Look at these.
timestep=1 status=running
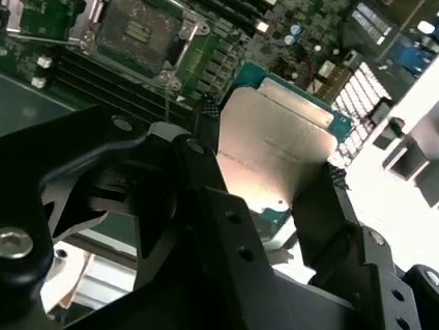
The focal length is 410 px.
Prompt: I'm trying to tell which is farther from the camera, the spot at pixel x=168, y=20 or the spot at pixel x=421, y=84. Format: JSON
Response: {"estimate": "spot at pixel x=168, y=20"}

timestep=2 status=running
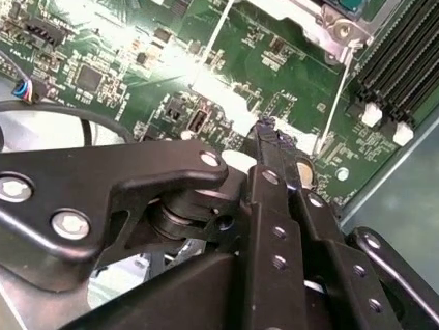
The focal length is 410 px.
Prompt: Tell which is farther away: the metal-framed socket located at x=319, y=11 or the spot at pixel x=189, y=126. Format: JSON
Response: {"estimate": "spot at pixel x=189, y=126"}

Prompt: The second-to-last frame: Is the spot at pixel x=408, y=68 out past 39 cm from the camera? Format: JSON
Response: {"estimate": false}

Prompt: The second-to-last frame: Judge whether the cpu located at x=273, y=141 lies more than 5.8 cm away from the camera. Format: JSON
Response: {"estimate": true}

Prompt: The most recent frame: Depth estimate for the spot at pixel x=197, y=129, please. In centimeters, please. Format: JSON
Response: {"estimate_cm": 22.1}

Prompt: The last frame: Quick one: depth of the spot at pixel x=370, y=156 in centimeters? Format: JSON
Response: {"estimate_cm": 22.9}

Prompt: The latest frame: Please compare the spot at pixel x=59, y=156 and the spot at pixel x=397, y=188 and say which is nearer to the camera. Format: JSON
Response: {"estimate": "spot at pixel x=59, y=156"}

